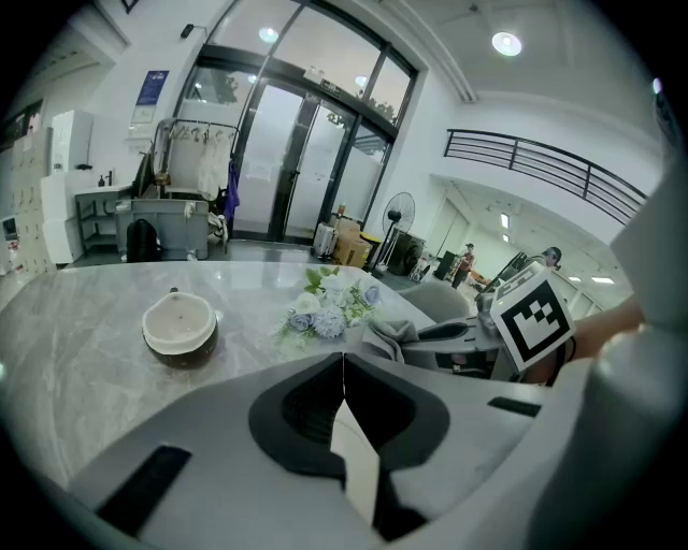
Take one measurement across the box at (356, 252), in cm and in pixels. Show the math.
Physical size ≈ 56.9 cm
Edges: (335, 245), (368, 256)
Size in the image = sqrt((368 - 335)^2 + (256 - 245)^2) = 35 px
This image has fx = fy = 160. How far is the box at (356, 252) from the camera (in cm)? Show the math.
Depth = focal length * physical size / size in the image = 160 * 56.9 / 35 = 260.1 cm
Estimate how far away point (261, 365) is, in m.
0.20
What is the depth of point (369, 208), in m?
3.23
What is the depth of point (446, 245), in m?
5.07
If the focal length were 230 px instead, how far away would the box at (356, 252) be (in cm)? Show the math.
Depth = focal length * physical size / size in the image = 230 * 56.9 / 35 = 373.9 cm
